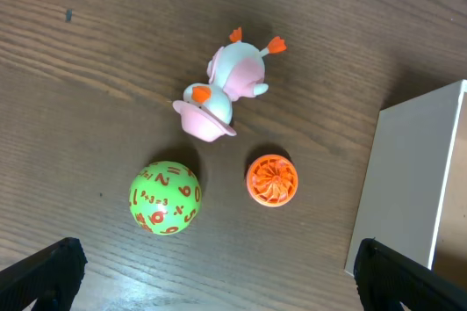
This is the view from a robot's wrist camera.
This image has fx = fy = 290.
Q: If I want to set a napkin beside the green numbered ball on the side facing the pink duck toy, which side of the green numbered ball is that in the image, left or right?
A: Right
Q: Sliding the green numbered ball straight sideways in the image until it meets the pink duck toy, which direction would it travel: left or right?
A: Right
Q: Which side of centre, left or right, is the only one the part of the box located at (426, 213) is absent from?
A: Left
